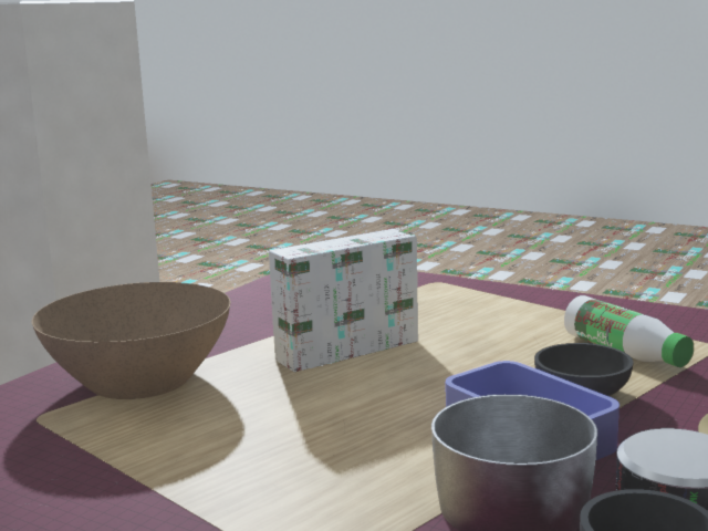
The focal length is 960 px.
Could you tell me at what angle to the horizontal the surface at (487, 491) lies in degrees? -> 87
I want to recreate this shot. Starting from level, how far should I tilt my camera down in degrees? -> 15
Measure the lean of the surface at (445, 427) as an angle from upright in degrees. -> 2
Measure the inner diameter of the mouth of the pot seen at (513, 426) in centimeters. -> 10.9
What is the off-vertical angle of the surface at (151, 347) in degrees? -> 17
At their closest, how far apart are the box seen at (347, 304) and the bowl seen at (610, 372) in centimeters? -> 16.0
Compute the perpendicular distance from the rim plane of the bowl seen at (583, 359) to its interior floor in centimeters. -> 2.8
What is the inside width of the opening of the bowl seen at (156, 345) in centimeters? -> 18.1
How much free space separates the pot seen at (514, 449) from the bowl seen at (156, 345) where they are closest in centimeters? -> 26.3
